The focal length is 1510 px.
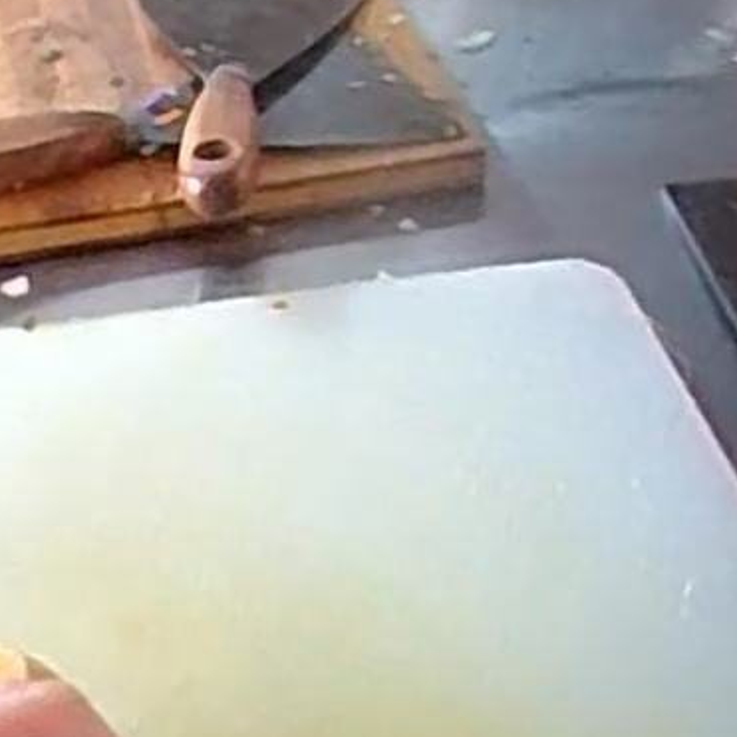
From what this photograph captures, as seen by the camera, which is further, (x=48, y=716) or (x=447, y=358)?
(x=447, y=358)

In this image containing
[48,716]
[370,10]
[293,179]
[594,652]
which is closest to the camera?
[48,716]

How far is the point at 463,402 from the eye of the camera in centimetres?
49.7

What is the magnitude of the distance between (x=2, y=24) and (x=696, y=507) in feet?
1.321

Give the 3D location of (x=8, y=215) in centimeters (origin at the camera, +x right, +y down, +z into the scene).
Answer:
(-13.7, -5.8, 58.0)

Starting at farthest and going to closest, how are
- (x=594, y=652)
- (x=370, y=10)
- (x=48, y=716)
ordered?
(x=370, y=10) > (x=594, y=652) > (x=48, y=716)

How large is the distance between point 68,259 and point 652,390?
229 mm

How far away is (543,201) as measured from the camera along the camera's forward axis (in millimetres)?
618

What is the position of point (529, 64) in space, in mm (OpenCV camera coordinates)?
(74, -140, 704)

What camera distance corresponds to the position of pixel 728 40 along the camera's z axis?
2.333ft

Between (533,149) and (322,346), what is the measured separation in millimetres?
176

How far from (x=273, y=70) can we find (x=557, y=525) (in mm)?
273

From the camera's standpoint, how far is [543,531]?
45.1cm

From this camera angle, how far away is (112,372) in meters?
0.504

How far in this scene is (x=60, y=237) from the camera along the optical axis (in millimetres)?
582

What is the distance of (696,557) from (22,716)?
0.240 meters

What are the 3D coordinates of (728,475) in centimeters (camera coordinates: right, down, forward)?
(11.1, 3.3, 46.6)

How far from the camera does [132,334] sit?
1.704 ft

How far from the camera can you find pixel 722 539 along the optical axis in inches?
17.54

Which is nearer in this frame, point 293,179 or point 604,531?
point 604,531

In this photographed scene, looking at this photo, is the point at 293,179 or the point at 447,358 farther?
the point at 293,179

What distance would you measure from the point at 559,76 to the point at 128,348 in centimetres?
27.9

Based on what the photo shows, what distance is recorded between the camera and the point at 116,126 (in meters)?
0.599
